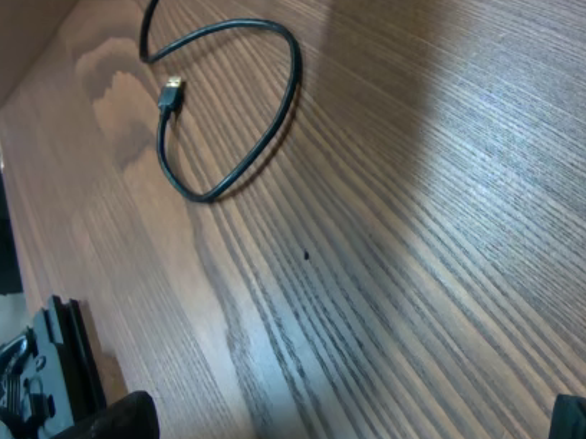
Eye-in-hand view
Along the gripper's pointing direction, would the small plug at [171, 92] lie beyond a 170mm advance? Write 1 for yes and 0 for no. 1
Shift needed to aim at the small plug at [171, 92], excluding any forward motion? left by 149mm; up by 31mm
